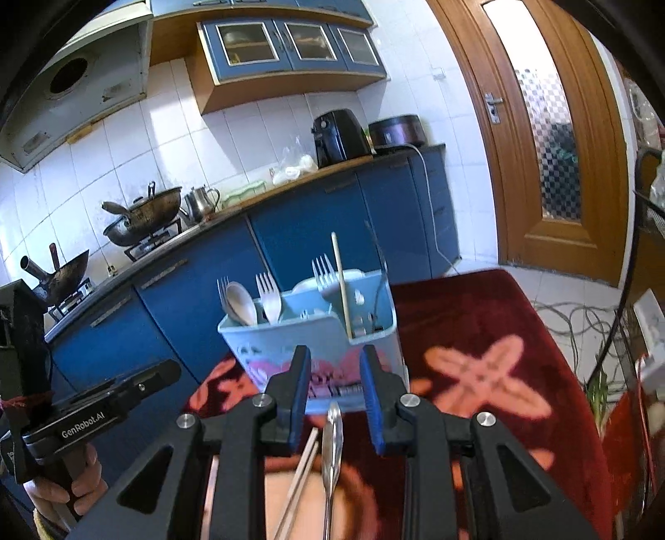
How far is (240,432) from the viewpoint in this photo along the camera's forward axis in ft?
0.203

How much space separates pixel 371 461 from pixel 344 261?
79.7cm

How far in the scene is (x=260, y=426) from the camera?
2.71 inches

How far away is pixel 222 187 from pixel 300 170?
38.8cm

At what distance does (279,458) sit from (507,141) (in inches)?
61.19

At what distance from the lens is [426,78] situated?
103.9 cm

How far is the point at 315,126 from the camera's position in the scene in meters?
1.068

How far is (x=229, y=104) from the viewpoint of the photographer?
941 millimetres

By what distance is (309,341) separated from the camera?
0.239m

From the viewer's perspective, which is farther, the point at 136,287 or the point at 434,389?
the point at 136,287

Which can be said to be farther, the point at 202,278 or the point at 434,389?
the point at 202,278

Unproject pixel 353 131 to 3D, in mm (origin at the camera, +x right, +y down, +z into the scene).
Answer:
(97, -761, 1066)

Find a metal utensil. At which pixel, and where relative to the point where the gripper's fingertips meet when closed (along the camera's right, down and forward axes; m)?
(333, 449), offset (-0.001, 0.130, 0.098)

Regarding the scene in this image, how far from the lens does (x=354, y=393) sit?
271 mm

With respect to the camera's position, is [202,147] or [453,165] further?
[453,165]

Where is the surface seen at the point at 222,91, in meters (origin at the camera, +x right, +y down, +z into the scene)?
(-0.465, -0.830, 0.759)

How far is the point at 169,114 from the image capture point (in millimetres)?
802

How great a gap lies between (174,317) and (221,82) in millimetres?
893
